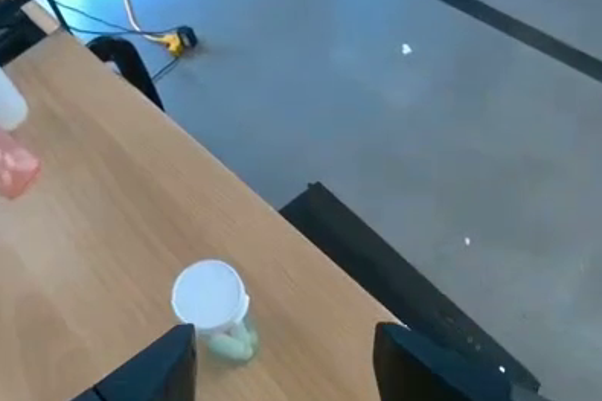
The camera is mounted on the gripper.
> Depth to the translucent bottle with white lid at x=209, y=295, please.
roughly 177mm
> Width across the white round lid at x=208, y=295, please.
roughly 27mm
